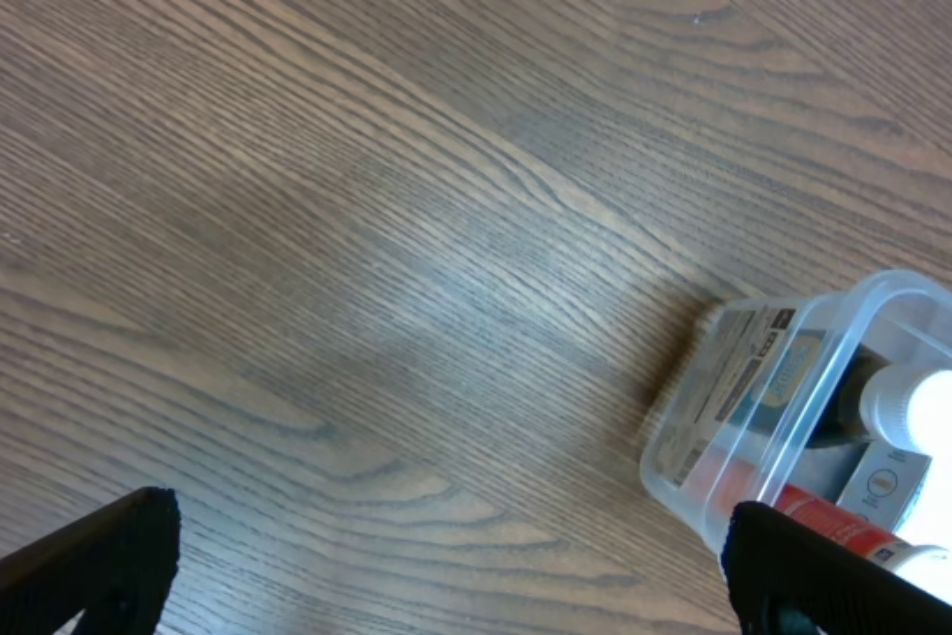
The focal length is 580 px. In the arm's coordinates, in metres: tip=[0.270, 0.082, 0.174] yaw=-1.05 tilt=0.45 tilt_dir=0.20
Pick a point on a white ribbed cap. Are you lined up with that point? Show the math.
White ribbed cap: at (924, 404)
Spot straight below the gripper: (390, 375)
Error right in the image ≈ 0.169 m
Error up in the image ≈ 0.003 m
Image right, in the arm's axes = (cos(yaw), sin(yaw)) = (cos(-1.05), sin(-1.05)) = (0.498, -0.867)
Image up, in the arm's axes = (-sin(yaw), cos(yaw)) = (0.867, 0.498)
Move = error right × image right + error up × image up = 0.169 × (0.498, -0.867) + 0.003 × (0.867, 0.498) = (0.087, -0.145) m
Goal = tip + move = (0.270, 0.082) + (0.087, -0.145) = (0.357, -0.063) m
Length of the move = √(0.087² + (-0.145)²) = 0.169 m
Lined up (within 0.02 m)? 0.169 ≥ 0.02, so no
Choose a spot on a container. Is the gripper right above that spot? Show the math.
Container: at (736, 413)
Spot straight below the gripper: (390, 375)
Error right in the image ≈ 0.136 m
Error up in the image ≈ -0.009 m
Image right, in the arm's axes = (cos(yaw), sin(yaw)) = (cos(-1.05), sin(-1.05)) = (0.498, -0.867)
Image up, in the arm's axes = (-sin(yaw), cos(yaw)) = (0.867, 0.498)
Move = error right × image right + error up × image up = 0.136 × (0.498, -0.867) + (-0.009) × (0.867, 0.498) = (0.060, -0.122) m
Goal = tip + move = (0.270, 0.082) + (0.060, -0.122) = (0.330, -0.040) m
Length of the move = √(0.060² + (-0.122)²) = 0.136 m
Lined up (within 0.02 m)? 0.136 ≥ 0.02, so no
